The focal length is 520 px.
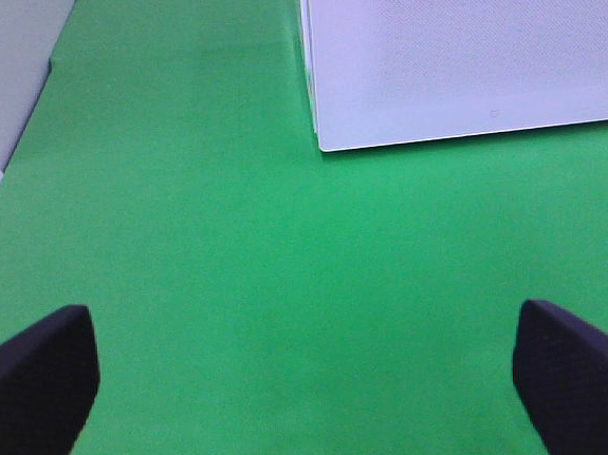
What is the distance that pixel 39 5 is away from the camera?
2.388 feet

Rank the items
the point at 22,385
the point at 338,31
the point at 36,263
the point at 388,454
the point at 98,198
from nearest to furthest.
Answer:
the point at 22,385 < the point at 388,454 < the point at 338,31 < the point at 36,263 < the point at 98,198

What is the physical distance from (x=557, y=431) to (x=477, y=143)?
0.479m

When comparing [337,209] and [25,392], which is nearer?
[25,392]

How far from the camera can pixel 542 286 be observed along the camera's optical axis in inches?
16.82

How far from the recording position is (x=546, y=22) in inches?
18.02

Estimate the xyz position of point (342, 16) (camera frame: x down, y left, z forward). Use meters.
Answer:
(-0.178, -0.032, 0.434)

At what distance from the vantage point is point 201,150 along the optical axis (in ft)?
1.905

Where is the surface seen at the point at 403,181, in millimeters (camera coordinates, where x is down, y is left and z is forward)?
(-47, -100, 521)

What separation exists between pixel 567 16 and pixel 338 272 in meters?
0.303

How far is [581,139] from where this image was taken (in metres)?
0.537

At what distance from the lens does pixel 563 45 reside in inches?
18.72

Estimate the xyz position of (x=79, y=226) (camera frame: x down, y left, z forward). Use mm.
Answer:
(-1, 220, 518)

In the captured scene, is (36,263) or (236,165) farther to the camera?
(236,165)

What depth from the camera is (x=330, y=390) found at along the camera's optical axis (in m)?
0.385

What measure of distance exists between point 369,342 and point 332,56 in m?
0.248

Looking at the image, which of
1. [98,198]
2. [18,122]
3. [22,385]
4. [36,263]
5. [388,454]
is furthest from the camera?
[18,122]

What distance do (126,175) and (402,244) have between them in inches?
11.94

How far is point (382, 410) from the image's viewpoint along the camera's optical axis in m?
0.372

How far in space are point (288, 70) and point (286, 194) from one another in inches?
9.04

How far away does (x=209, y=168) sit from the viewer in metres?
0.559

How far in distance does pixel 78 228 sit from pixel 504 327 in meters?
0.398

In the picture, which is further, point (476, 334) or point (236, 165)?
point (236, 165)
